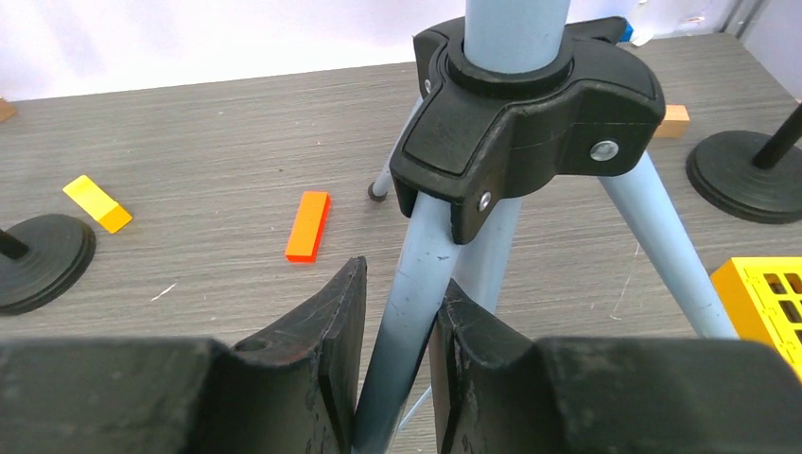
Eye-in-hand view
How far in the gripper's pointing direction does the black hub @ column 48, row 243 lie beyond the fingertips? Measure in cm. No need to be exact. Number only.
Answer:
16
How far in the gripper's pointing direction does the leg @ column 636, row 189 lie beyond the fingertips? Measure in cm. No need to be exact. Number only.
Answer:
3
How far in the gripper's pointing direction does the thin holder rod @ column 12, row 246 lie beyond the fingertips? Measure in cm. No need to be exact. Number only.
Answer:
14
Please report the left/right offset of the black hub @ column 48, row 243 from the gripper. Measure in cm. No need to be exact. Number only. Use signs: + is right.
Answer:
-34
